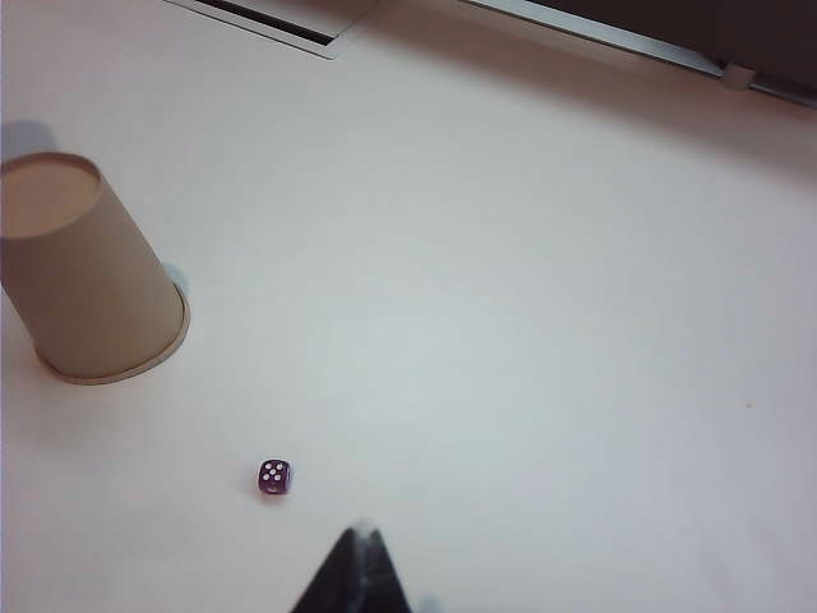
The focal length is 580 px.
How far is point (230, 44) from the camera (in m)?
0.486
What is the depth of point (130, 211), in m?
0.365
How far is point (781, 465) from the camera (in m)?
0.290
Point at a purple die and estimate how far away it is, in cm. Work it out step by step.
Pixel: (272, 475)
Edge pixels: (275, 460), (275, 494)
Span in pixels = 494 - 460 = 34 px
Real span ~ 1.5 cm
Distance from the camera = focal length * real span / span in pixels = 580 * 1.5 / 34 = 25.6 cm
